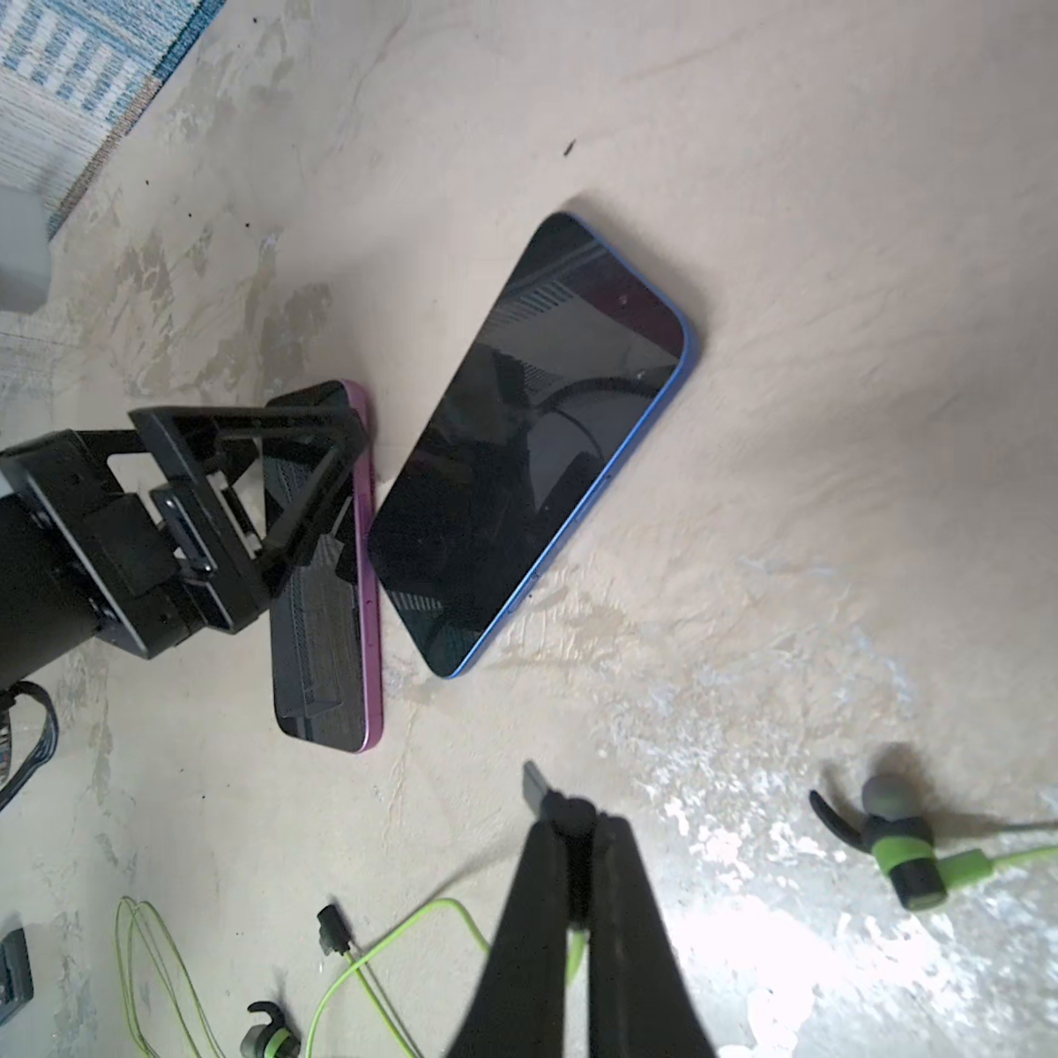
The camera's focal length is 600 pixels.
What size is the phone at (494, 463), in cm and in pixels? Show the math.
Actual span ~ 14.8 cm
Opposite edges: (393, 604), (634, 270)
Apparent span = sqrt((634 - 393)**2 + (604 - 270)**2) = 412 px
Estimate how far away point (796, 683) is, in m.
0.158
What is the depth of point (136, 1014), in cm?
39.3
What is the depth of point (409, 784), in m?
0.243
